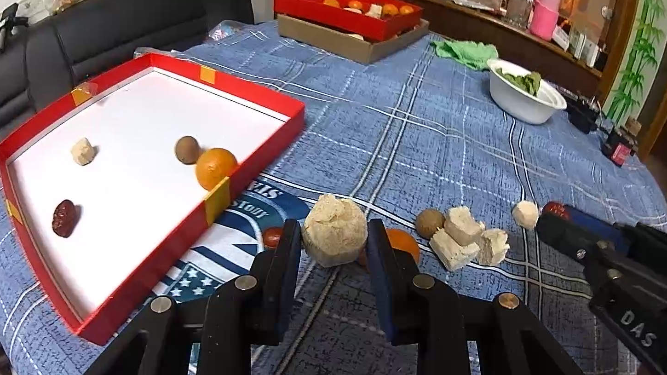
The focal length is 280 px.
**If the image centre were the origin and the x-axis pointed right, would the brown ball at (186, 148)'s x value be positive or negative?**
negative

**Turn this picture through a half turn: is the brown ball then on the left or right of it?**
right

